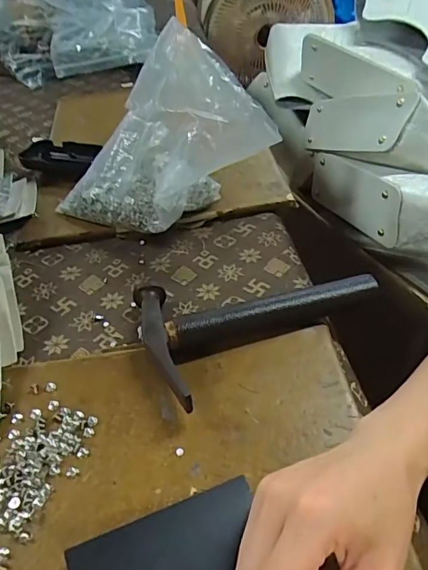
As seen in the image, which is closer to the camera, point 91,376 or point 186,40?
point 91,376

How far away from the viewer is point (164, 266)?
469 millimetres

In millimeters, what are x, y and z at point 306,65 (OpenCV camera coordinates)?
(180, -424, 874)

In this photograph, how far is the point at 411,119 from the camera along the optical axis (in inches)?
24.37

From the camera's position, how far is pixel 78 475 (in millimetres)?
310

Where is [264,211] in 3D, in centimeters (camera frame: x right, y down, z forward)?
(5.8, -8.3, 51.5)

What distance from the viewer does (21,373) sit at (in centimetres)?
37.4

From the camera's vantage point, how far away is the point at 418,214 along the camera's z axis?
599 millimetres

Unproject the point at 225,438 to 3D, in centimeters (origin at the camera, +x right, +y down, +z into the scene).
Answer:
(0.8, 10.9, 32.3)

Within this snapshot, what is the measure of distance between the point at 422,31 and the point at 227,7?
0.542m

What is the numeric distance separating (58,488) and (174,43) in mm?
414

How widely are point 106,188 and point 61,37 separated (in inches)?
19.35

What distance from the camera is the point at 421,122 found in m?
0.616

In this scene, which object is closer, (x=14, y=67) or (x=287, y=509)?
(x=287, y=509)

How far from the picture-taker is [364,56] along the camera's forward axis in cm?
76.7

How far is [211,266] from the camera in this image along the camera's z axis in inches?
18.32

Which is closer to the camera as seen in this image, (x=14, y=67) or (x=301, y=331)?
(x=301, y=331)

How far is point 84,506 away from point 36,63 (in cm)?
85.3

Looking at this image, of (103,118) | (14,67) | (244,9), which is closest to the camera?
(103,118)

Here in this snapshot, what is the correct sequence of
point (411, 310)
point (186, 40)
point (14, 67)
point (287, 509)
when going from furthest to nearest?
point (14, 67) → point (411, 310) → point (186, 40) → point (287, 509)

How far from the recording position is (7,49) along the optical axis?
2.898 ft

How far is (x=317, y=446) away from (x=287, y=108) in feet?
2.463

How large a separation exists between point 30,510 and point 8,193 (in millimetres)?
397
